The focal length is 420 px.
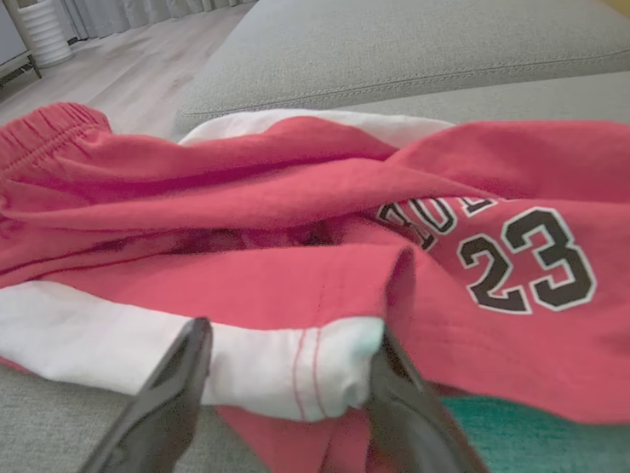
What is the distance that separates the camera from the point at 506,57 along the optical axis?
0.47m

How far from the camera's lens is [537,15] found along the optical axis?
1.672 ft

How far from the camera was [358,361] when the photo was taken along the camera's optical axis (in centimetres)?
8.9

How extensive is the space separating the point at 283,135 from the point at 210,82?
42.3 cm

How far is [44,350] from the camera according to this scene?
0.436 feet

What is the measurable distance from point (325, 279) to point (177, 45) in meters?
2.81

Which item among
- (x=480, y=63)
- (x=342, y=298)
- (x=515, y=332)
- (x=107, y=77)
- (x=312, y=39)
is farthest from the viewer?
(x=107, y=77)

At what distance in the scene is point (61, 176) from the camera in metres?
0.15

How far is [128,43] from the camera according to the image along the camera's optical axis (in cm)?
291.1

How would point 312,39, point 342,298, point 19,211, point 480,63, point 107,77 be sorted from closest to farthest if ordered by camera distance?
point 342,298 < point 19,211 < point 480,63 < point 312,39 < point 107,77

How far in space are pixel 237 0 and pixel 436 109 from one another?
3486 mm

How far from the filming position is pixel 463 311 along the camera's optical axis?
12.0cm

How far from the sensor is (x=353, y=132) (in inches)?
6.87

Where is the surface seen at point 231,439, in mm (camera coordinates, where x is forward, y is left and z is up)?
(112, 24, -58)

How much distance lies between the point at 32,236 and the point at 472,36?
48.1 cm

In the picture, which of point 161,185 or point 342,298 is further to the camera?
point 161,185

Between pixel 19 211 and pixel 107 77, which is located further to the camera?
pixel 107 77

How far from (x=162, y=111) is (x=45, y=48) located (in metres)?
1.81

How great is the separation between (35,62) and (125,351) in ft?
10.32

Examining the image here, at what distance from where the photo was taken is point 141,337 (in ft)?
0.41

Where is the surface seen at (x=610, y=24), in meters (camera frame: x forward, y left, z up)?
(0.493, -0.312, 0.222)

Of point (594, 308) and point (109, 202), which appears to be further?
point (109, 202)

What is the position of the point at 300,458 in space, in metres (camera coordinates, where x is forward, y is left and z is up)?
(0.093, 0.003, -0.052)
